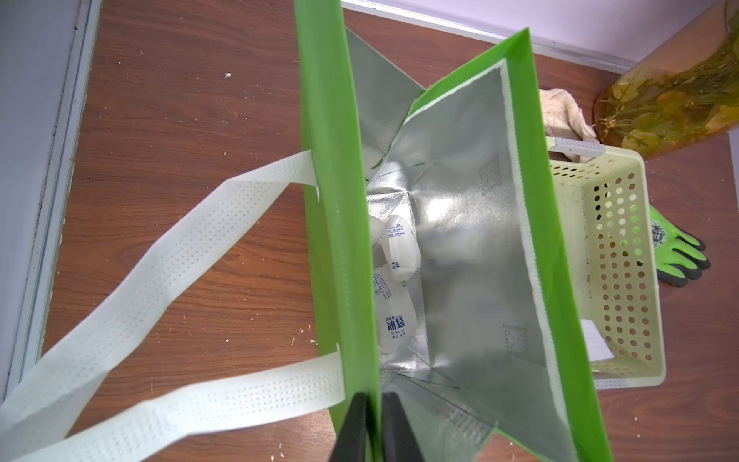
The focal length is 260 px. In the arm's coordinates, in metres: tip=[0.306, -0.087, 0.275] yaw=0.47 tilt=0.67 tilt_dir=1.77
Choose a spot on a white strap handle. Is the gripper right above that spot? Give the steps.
White strap handle: at (232, 199)
Where the gripper would land: (370, 395)
Gap right in the picture ≈ -0.057 m
Gap up in the picture ≈ 0.071 m
Picture right, in the arm's axes = (cos(yaw), sin(yaw)) = (cos(0.47), sin(0.47)) = (0.892, 0.453)
Picture up, in the arm's axes = (-sin(yaw), cos(yaw)) = (-0.453, 0.892)
Move = gap right * picture right + gap up * picture up = -0.057 * (0.892, 0.453) + 0.071 * (-0.453, 0.892) = (-0.083, 0.038) m
Target = tip + move = (0.306, -0.087) + (-0.083, 0.038) = (0.223, -0.049) m
Distance to move = sqrt((-0.083)^2 + 0.038^2) = 0.091 m
Lined up (within 0.02 m)? 0.091 >= 0.02, so no
